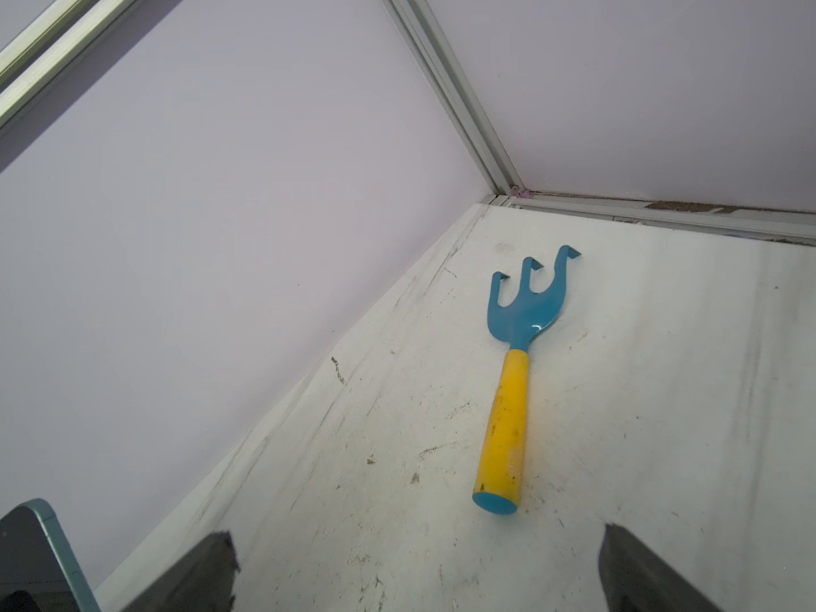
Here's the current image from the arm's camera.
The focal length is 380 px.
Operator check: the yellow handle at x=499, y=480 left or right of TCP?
Going by the photo, right.
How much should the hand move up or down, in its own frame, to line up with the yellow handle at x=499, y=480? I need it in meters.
The gripper should go 0.076 m down.
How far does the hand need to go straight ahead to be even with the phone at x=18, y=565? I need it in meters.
0.071 m.
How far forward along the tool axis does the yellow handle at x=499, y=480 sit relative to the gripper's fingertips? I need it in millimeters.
It's 94 mm.
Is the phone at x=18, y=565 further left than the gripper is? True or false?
True.
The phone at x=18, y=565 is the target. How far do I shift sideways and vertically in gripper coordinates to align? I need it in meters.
The gripper should go 0.218 m left and 0.114 m down.
